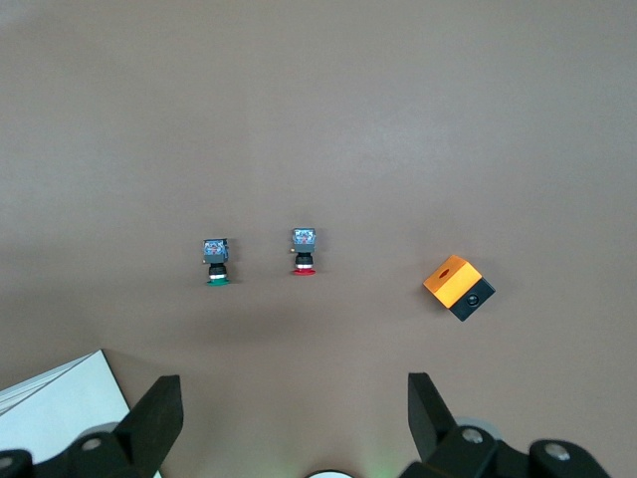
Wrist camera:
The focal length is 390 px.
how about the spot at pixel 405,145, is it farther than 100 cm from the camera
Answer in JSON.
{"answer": false}
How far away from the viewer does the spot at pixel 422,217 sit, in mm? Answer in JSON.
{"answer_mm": 650}
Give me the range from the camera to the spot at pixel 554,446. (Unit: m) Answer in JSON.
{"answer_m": 0.095}
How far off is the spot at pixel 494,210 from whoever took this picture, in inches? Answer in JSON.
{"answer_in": 25.4}
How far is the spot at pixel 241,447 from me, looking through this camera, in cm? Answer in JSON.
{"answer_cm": 71.3}
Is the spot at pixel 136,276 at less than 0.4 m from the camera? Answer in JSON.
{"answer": false}
